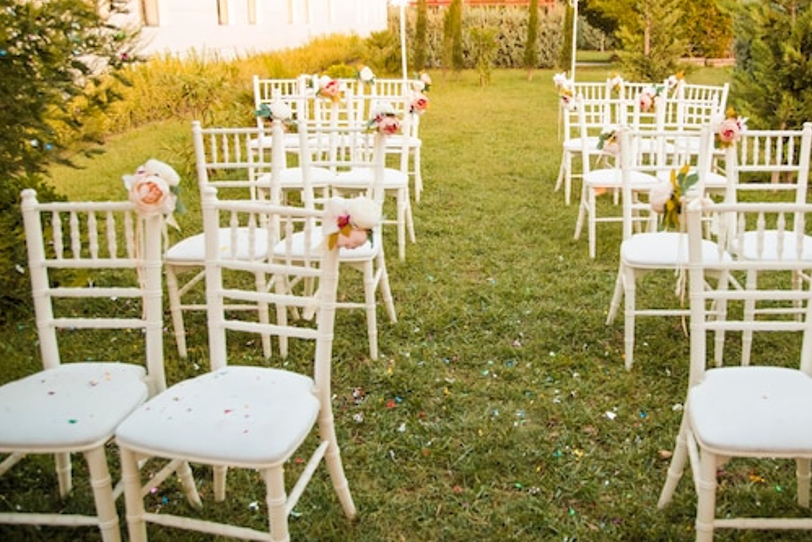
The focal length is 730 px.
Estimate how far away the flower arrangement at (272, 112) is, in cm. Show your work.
Endpoints: (255, 111), (294, 113)
Physical span ≈ 25.3 cm
Span in pixels = √((294 − 255)² + (113 − 111)²) = 39 px
Depth = focal length × physical span ÷ span in pixels = 730 × 25.3 ÷ 39 = 473.6 cm
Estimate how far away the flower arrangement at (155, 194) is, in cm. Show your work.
Endpoints: (167, 163), (168, 225)
Physical span ≈ 19.5 cm
Span in pixels = √((168 − 167)² + (225 − 163)²) = 62 px
Depth = focal length × physical span ÷ span in pixels = 730 × 19.5 ÷ 62 = 229.6 cm
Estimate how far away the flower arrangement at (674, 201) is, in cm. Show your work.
Endpoints: (690, 165), (664, 227)
Physical span ≈ 27.6 cm
Span in pixels = √((690 − 664)² + (227 − 165)²) = 67 px
Depth = focal length × physical span ÷ span in pixels = 730 × 27.6 ÷ 67 = 300.7 cm
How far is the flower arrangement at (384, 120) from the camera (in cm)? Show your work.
Endpoints: (367, 123), (401, 123)
Physical span ≈ 19.4 cm
Span in pixels = 401 − 367 = 34 px
Depth = focal length × physical span ÷ span in pixels = 730 × 19.4 ÷ 34 = 416.5 cm
